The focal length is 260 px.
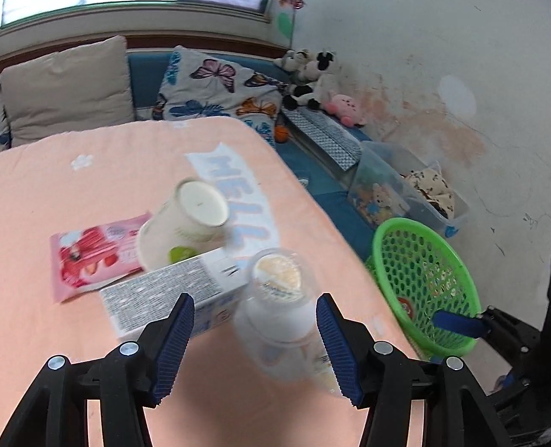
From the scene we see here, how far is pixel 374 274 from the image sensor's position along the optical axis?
0.341m

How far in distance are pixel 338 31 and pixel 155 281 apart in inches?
59.91

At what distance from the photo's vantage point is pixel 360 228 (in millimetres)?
911

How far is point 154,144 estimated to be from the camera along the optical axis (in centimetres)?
40.8

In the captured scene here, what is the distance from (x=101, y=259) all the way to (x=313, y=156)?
1.117m

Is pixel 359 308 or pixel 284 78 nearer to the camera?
pixel 359 308

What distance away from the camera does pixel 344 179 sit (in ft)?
3.509

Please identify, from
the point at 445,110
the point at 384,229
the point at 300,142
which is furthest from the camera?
the point at 300,142

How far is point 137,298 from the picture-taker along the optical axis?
0.153 m

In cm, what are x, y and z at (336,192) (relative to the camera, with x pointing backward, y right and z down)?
(-104.5, 25.0, -12.7)

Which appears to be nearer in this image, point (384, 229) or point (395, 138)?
point (384, 229)

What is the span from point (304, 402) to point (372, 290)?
168mm

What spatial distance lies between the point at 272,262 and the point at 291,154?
0.995m

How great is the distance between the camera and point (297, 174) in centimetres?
105.2

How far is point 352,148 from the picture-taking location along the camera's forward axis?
1.022 metres

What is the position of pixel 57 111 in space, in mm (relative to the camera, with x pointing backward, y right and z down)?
(-678, -833, -455)

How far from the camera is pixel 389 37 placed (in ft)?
2.959
